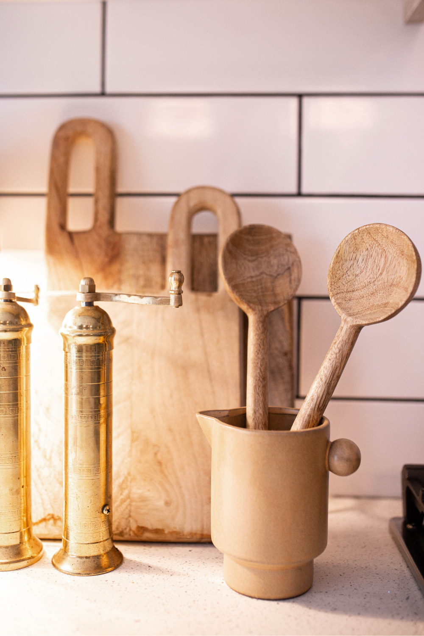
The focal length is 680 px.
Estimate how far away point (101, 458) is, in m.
0.484
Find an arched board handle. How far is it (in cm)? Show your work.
Position in the image: (103, 232)
Edge pixels: (72, 288), (84, 118)
Apparent size = sqrt((84 - 72)**2 + (288 - 118)**2) = 170 px
Physical size ~ 15.3 cm
Depth = focal length * physical size / apparent size = 680 * 15.3 / 170 = 61.2 cm
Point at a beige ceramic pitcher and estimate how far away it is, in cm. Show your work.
Position in the image: (271, 498)
Edge pixels: (269, 598), (273, 407)
Apparent size = sqrt((273 - 269)**2 + (598 - 407)**2) = 191 px
Physical size ~ 12.5 cm
Depth = focal length * physical size / apparent size = 680 * 12.5 / 191 = 44.5 cm
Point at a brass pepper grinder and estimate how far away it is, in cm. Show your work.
Position in the image: (92, 428)
Edge pixels: (79, 573), (92, 278)
Apparent size = sqrt((92 - 79)**2 + (573 - 278)**2) = 295 px
Physical size ~ 20.9 cm
Depth = focal length * physical size / apparent size = 680 * 20.9 / 295 = 48.2 cm
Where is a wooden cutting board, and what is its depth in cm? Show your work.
Position in the image: (146, 354)
Edge pixels: (105, 125), (162, 539)
Apparent size = sqrt((162 - 105)**2 + (539 - 125)**2) = 418 px
Physical size ~ 34.3 cm
Depth = focal length * physical size / apparent size = 680 * 34.3 / 418 = 55.8 cm
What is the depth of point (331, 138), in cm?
62.5
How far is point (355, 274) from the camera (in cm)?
46.0
